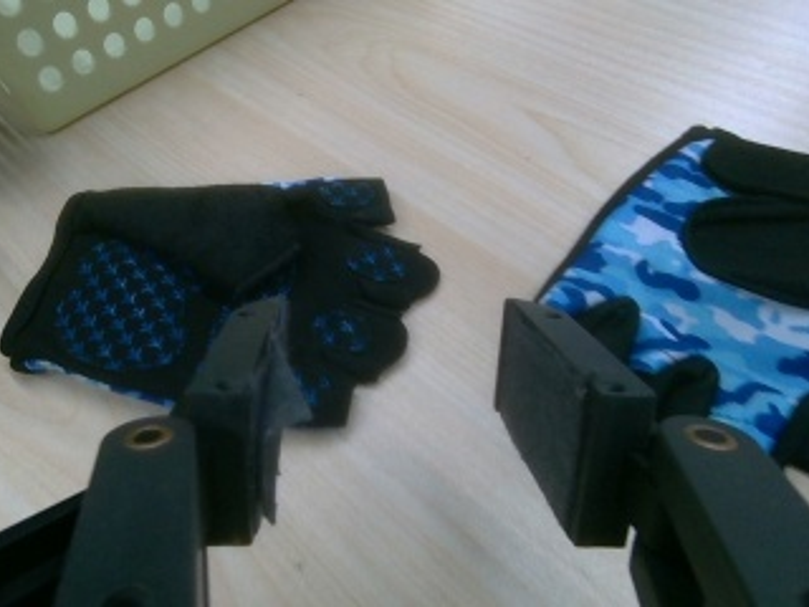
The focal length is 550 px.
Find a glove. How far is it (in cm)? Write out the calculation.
Location: (168, 256)
Opposite edges: (18, 302), (410, 302)
Apparent span = 410 − 18 = 392 px
Real span ≈ 12.1 cm
Distance = focal length × real span / apparent span = 550 × 12.1 / 392 = 17.0 cm
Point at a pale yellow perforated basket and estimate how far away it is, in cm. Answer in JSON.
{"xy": [51, 54], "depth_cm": 21.3}
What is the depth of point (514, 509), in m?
0.135
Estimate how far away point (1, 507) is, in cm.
14.6
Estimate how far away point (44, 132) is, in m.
0.236
